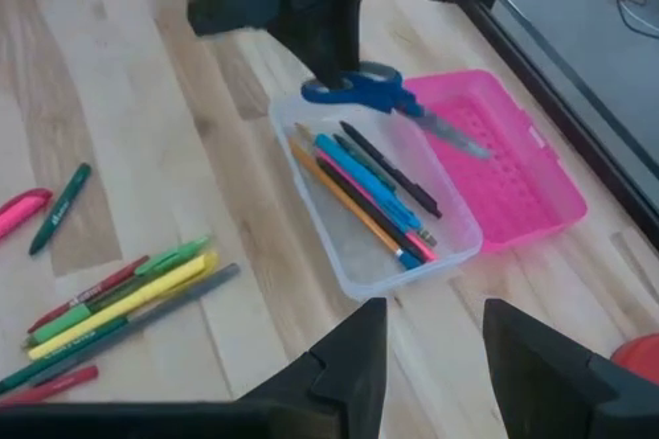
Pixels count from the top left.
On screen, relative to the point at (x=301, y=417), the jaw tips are higher.
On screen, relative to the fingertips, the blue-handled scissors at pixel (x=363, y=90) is higher.
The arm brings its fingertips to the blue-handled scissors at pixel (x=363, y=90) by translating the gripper 0.04 m to the left, 0.05 m up and 0.26 m forward.
